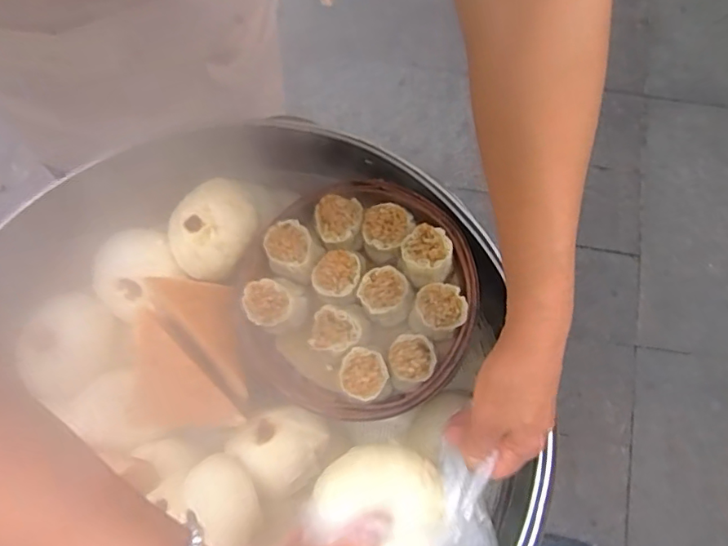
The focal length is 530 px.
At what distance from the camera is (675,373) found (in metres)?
1.041

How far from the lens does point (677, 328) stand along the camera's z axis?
3.515ft

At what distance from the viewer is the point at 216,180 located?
513 millimetres

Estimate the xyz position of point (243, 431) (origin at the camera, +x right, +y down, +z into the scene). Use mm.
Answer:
(-104, 141, 475)

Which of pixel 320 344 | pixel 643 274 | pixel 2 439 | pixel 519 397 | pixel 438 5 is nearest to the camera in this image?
pixel 2 439

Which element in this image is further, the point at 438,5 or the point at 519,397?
the point at 438,5

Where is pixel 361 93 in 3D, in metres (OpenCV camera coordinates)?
(-0.001, -0.461, 1.417)

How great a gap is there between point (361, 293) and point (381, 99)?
1.082m

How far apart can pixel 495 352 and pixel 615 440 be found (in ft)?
2.798

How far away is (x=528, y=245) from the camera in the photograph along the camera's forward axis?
29.6 centimetres

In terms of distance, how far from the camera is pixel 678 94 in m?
1.271

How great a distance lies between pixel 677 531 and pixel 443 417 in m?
0.761

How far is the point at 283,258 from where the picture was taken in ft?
1.443

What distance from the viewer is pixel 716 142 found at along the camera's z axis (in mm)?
1182

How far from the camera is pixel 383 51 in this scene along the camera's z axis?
4.605 feet

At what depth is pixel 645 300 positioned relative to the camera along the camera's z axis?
3.593 ft

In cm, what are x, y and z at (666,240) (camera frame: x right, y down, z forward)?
(68.0, -7.3, 113.9)

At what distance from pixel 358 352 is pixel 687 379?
933 mm

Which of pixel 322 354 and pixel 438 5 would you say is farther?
pixel 438 5

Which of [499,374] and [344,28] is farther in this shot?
[344,28]

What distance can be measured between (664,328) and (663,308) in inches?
1.80

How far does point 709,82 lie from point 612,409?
2.794 ft

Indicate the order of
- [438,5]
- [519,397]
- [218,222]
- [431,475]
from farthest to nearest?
[438,5]
[218,222]
[431,475]
[519,397]
